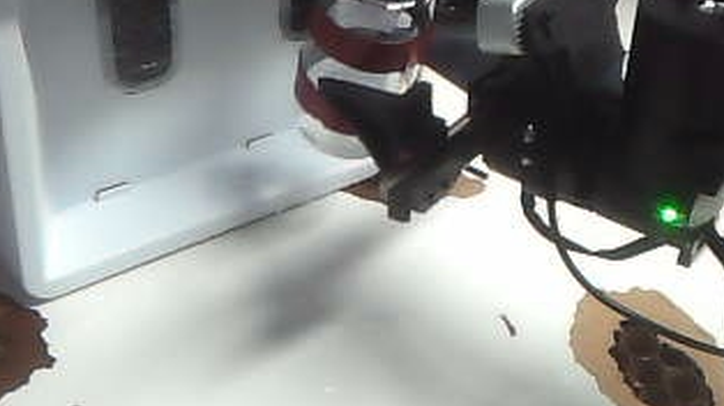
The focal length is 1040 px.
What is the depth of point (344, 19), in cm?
50.9
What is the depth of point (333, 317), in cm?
59.1
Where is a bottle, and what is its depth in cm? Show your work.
Location: (370, 24)
Endpoints: (309, 23), (419, 58)
Size in the image = sqrt((419 - 309)^2 + (58 - 23)^2) = 115 px
Real size ≈ 5.9 cm
Depth = focal length * real size / size in the image = 1040 * 5.9 / 115 = 53.4 cm
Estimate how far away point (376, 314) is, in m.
0.596
